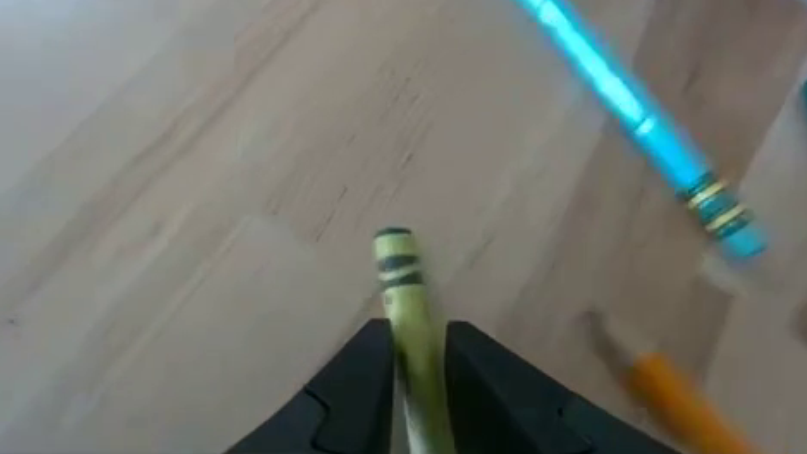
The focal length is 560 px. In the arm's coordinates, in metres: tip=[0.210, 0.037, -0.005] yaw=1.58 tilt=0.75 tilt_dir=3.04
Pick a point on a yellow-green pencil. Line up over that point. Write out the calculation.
Yellow-green pencil: at (408, 327)
Spot straight below the gripper: (427, 352)
Gap right in the picture ≈ -0.004 m
Gap up in the picture ≈ 0.004 m
Picture right, in the arm's axes = (cos(yaw), sin(yaw)) = (cos(1.58), sin(1.58)) = (-0.009, 1.000)
Picture up, in the arm's axes = (-sin(yaw), cos(yaw)) = (-1.000, -0.009)
Move = gap right * picture right + gap up * picture up = -0.004 * (-0.009, 1.000) + 0.004 * (-1.000, -0.009) = (-0.004, -0.004) m
Goal = tip + move = (0.210, 0.037) + (-0.004, -0.004) = (0.206, 0.033) m
Length of the move = sqrt((-0.004)^2 + (-0.004)^2) = 0.006 m
Already lined up (within 0.02 m)? 0.006 < 0.02, so yes
